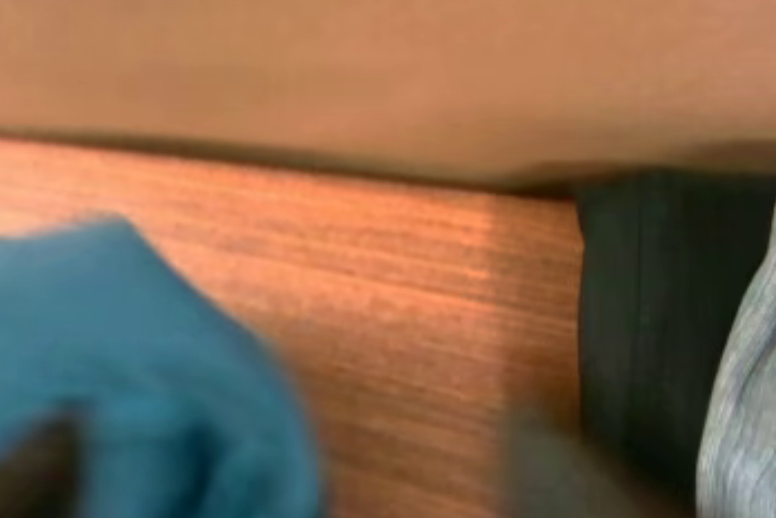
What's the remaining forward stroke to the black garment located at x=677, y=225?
Roughly 12.0 centimeters.

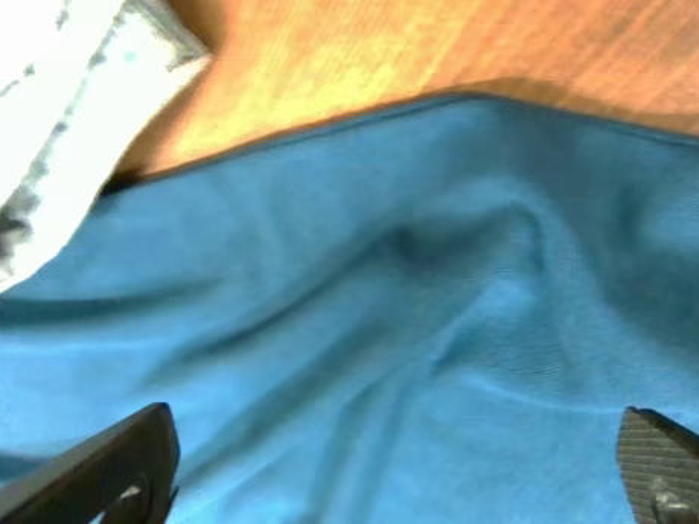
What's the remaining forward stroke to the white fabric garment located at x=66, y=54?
Roughly 11.3 centimeters.

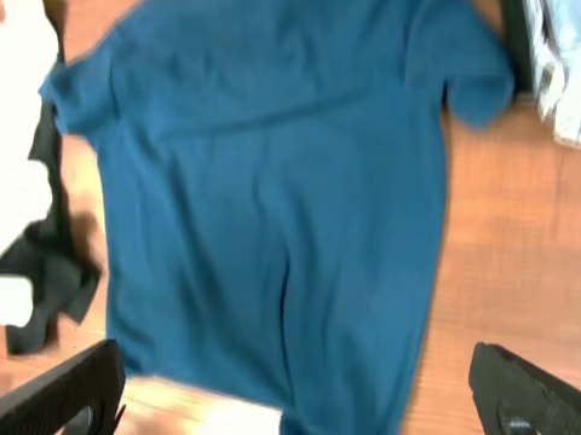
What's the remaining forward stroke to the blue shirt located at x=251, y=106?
Roughly 43.9 centimeters.

